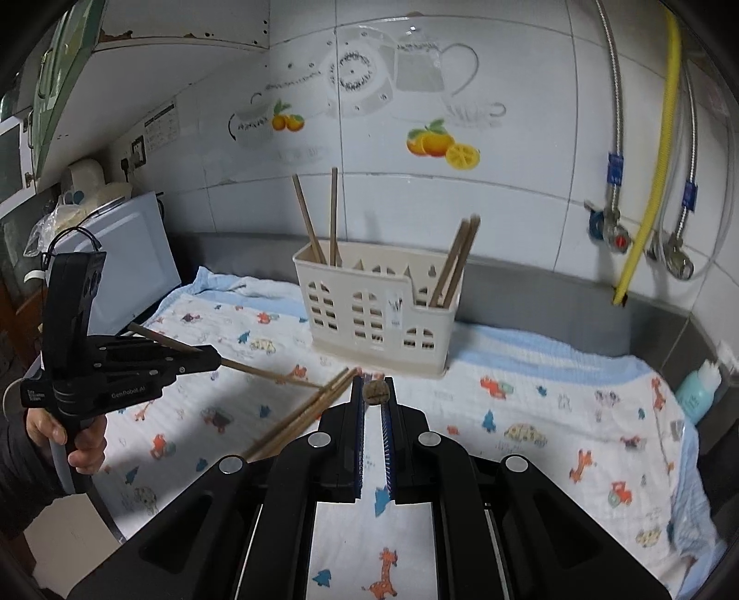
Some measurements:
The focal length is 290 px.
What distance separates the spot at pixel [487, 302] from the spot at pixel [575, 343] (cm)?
They're about 17.3 cm apart.

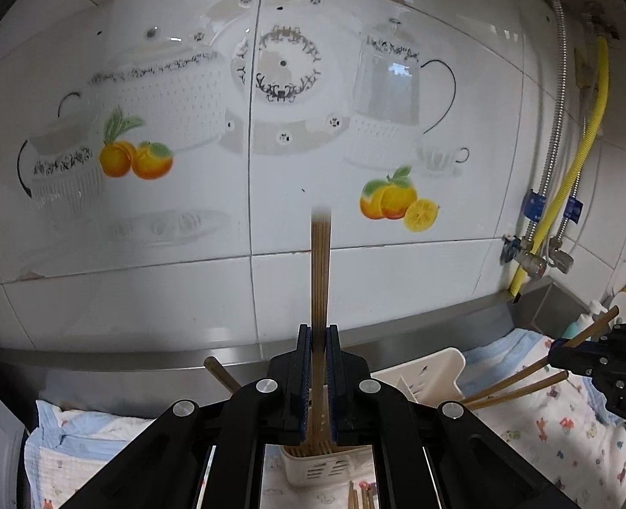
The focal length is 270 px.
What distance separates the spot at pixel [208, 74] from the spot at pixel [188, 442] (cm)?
They're about 21.4 cm apart.

